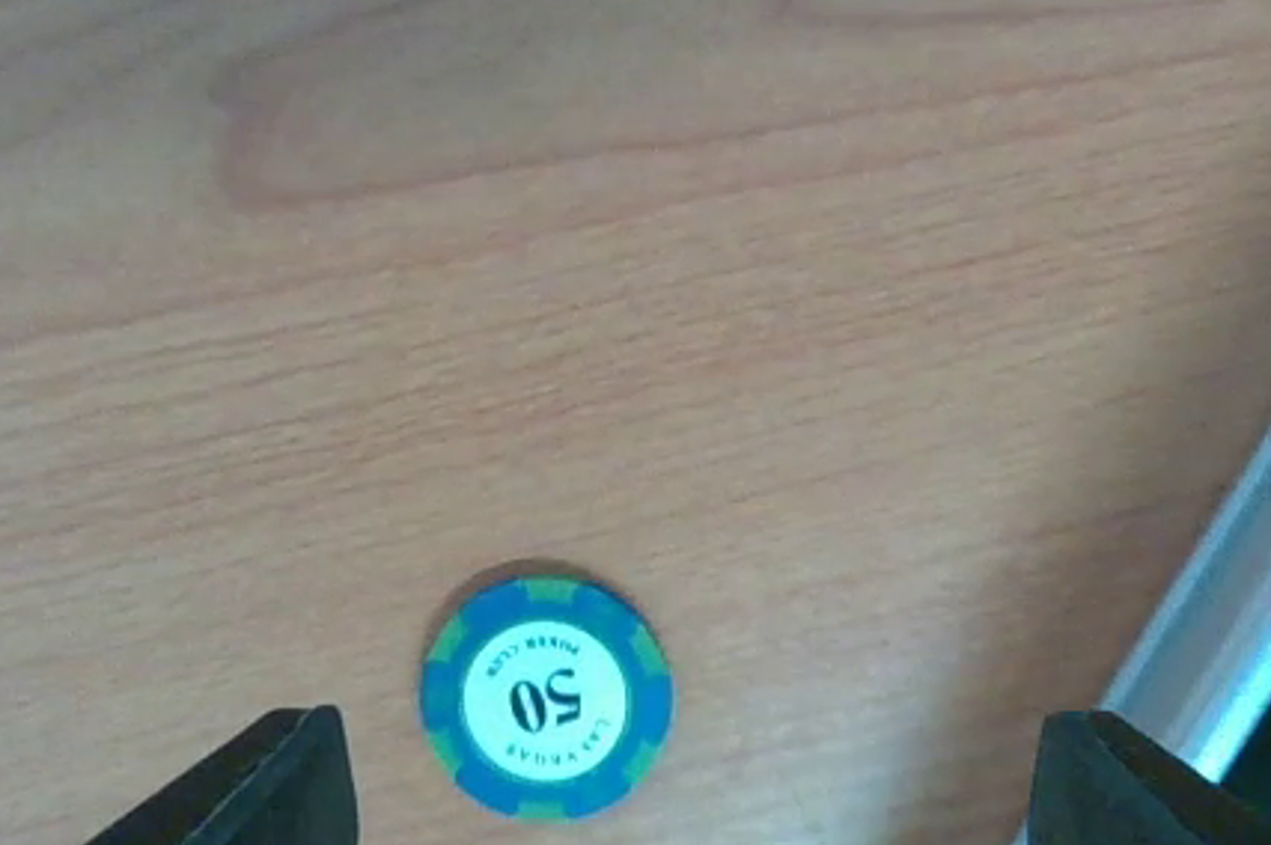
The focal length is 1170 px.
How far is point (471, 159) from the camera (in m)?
0.181
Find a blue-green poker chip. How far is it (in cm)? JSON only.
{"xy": [549, 697], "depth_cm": 18.4}
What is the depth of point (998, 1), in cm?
17.8
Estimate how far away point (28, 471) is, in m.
0.186
